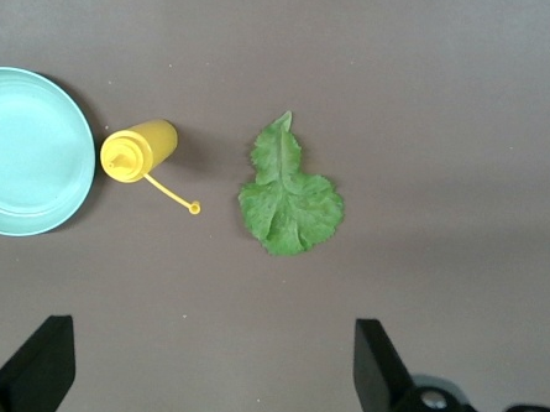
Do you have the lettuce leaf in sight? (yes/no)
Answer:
Yes
